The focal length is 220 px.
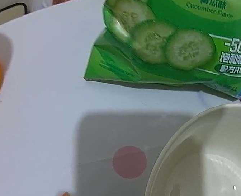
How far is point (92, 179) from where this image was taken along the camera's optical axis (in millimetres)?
154

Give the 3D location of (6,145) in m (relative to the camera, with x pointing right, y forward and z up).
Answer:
(-0.095, 0.162, -0.033)

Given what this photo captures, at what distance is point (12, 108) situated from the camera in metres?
0.172

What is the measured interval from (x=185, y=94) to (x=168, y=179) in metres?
0.074

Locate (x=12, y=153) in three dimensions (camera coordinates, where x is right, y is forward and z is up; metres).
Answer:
(-0.088, 0.160, -0.039)

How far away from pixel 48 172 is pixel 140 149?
0.240ft

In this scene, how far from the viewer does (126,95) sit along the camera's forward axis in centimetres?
17.6

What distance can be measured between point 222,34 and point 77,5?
0.480ft

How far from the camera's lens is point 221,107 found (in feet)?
0.366

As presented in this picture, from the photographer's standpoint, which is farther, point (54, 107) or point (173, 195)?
point (54, 107)

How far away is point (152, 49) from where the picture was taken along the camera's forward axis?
0.430ft

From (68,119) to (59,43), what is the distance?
0.235ft

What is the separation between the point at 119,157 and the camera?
160 mm

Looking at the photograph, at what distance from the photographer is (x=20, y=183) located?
0.152 metres

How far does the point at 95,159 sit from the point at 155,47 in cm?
9.0

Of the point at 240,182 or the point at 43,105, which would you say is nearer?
the point at 240,182

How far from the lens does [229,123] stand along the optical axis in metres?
0.124

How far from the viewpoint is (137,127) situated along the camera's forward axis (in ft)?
0.550

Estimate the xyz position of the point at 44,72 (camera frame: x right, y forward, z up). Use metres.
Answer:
(-0.065, 0.183, 0.024)

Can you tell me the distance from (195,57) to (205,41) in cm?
1.2
